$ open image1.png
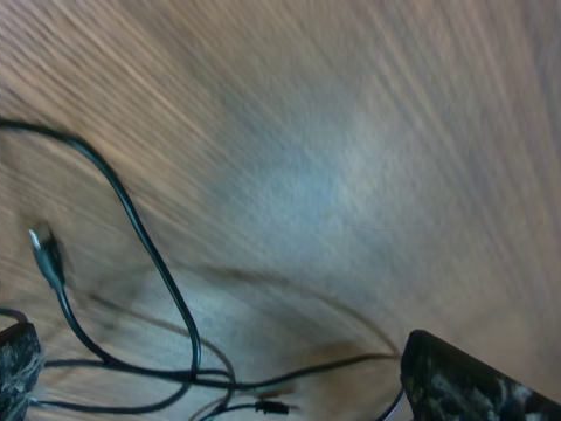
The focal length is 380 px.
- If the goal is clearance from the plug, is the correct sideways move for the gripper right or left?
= right
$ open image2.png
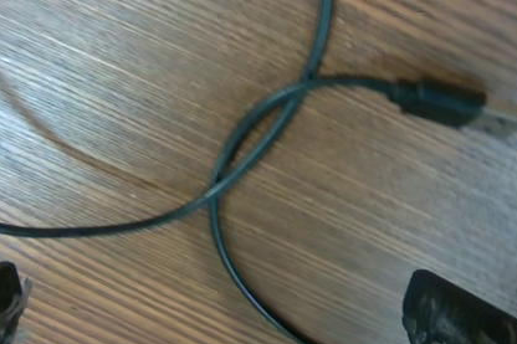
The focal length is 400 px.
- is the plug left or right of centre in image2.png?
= right
